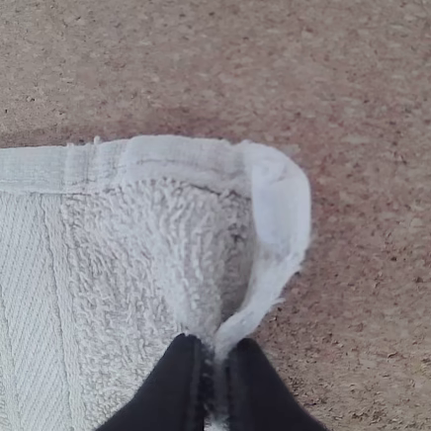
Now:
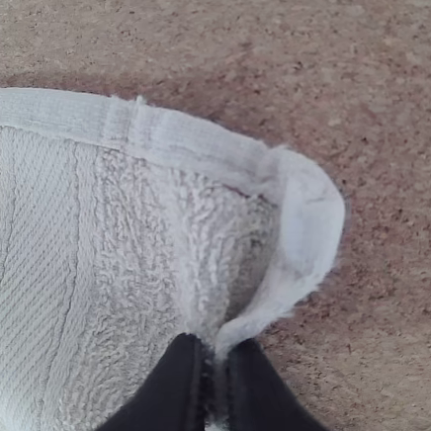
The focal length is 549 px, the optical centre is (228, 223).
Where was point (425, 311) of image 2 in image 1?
[355, 416]
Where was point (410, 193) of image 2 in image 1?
[340, 320]
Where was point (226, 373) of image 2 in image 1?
on the gripper
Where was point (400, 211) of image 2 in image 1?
[330, 335]
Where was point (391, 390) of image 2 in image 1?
out of view
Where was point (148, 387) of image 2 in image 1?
on the gripper
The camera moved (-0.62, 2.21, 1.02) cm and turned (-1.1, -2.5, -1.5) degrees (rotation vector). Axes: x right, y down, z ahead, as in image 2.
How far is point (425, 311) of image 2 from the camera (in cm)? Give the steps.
Match in image 1: (355, 416)
Lens distortion: too large to triangulate
Depth: about 9.2 cm
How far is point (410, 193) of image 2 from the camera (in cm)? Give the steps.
Match in image 1: (340, 320)
Lens distortion: too large to triangulate
Depth: about 8.8 cm
